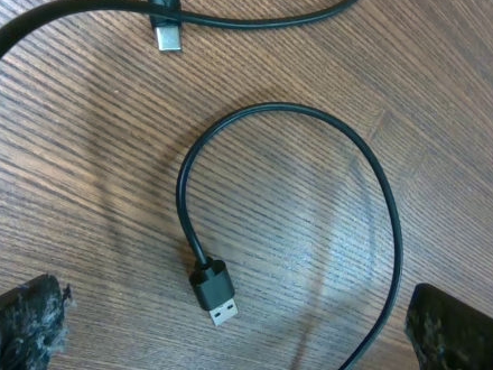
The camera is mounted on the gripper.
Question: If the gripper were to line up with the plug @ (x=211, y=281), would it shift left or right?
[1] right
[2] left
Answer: [2] left

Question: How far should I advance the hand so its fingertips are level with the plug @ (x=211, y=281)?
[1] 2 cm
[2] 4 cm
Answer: [2] 4 cm

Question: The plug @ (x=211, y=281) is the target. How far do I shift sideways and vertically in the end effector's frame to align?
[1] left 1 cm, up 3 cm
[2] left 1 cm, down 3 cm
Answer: [2] left 1 cm, down 3 cm

